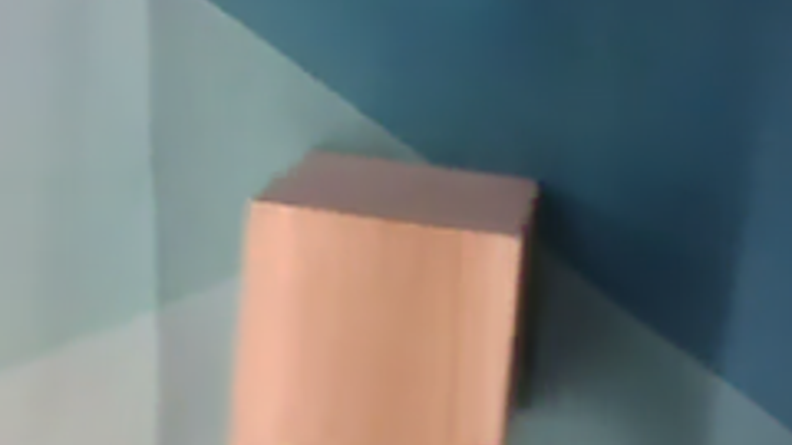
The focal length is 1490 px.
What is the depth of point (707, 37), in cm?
34.7
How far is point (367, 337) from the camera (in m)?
0.308
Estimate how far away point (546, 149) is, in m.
0.356
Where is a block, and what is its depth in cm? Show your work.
Location: (384, 255)
Endpoints: (242, 311), (517, 346)
Size in pixels = sqrt((517 - 242)**2 + (346 - 311)**2) = 277 px
Actual size ~ 5.8 cm
Depth = focal length * actual size / size in pixels = 1490 * 5.8 / 277 = 31.2 cm
